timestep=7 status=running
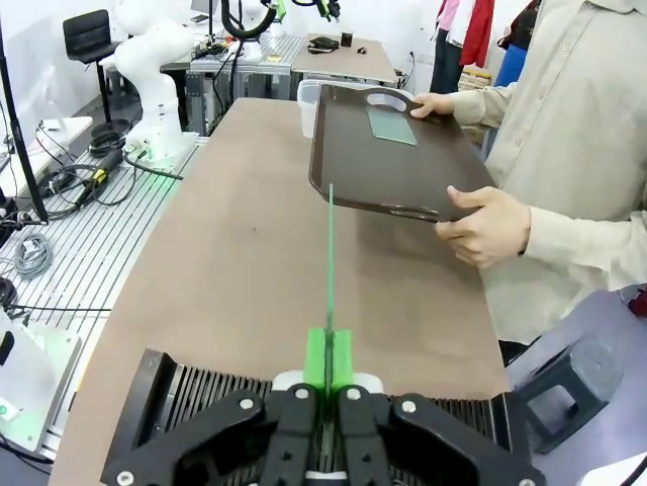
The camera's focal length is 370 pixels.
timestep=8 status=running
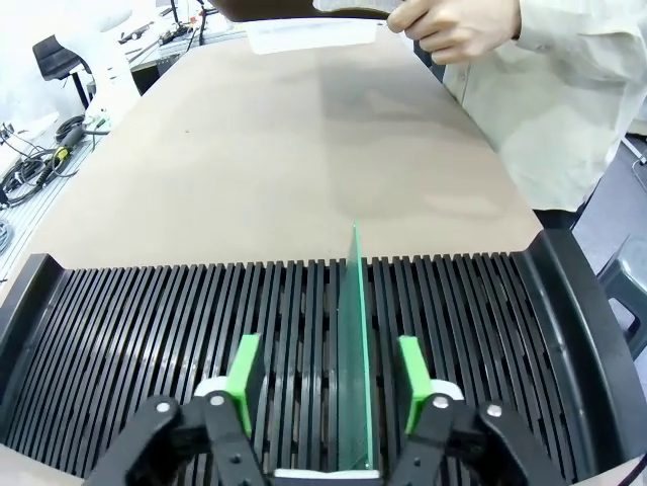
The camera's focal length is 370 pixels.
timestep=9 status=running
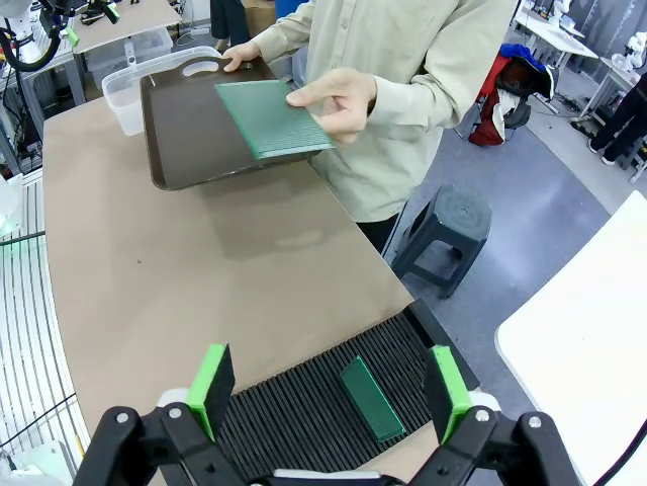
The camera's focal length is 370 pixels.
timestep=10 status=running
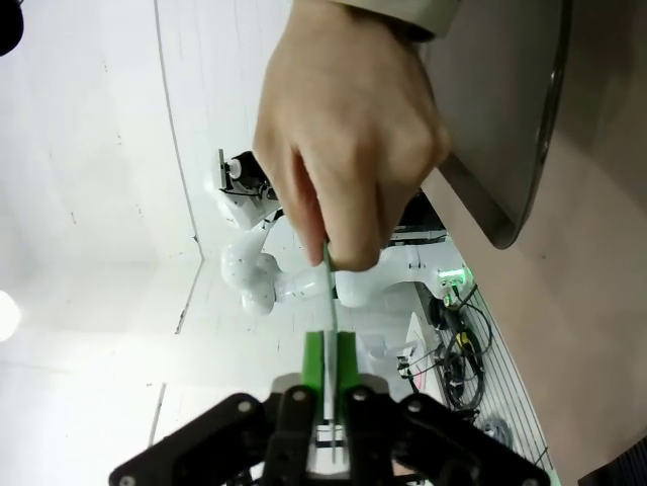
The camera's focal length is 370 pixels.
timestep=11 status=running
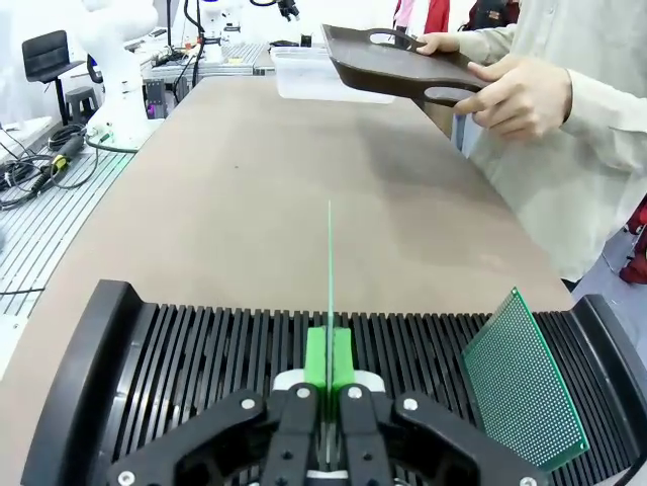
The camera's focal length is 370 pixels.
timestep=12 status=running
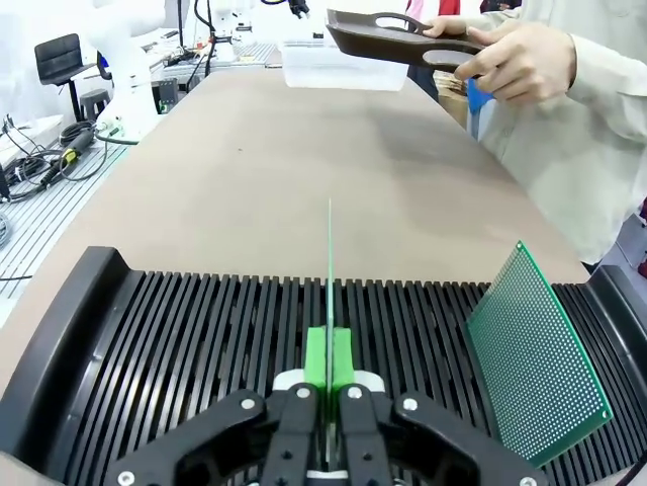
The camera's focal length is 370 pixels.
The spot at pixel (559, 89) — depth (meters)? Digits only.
0.296
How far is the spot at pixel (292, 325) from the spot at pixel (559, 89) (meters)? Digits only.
0.353
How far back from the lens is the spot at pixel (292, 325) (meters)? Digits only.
0.241
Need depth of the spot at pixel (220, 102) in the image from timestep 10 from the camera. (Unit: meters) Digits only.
2.766
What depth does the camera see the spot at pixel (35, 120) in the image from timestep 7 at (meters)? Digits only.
0.826
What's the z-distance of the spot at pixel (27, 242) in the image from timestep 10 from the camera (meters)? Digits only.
3.381
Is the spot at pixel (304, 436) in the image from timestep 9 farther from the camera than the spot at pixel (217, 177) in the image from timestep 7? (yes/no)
No
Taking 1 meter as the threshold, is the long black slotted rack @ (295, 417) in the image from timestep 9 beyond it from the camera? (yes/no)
No
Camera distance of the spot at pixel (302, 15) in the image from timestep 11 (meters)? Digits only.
2.573
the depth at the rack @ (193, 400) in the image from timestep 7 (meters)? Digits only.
0.384
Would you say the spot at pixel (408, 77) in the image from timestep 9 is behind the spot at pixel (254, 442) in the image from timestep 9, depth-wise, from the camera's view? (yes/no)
Yes
